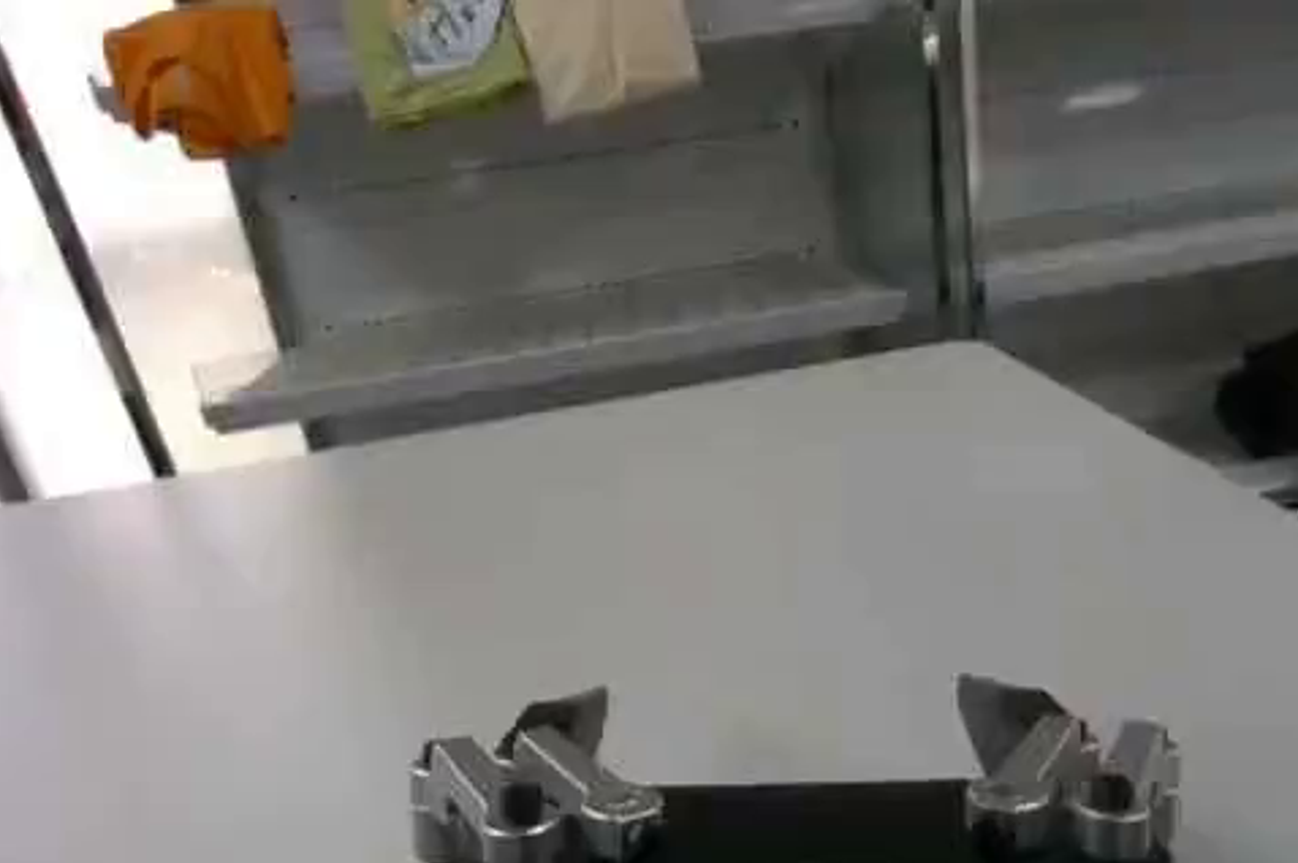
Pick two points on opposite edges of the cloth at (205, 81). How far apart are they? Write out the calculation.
Real size ≈ 19.3 cm
Edge pixels: (117, 99), (290, 64)
Size in the image = sqrt((290 - 117)^2 + (99 - 64)^2) = 177 px
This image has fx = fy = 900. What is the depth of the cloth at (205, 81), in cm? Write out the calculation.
Distance = focal length * real size / size in the image = 900 * 19.3 / 177 = 98.1 cm
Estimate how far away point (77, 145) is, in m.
1.509
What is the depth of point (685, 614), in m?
0.351
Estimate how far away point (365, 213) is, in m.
1.394
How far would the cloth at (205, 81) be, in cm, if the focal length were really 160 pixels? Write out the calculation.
Distance = focal length * real size / size in the image = 160 * 19.3 / 177 = 17.4 cm
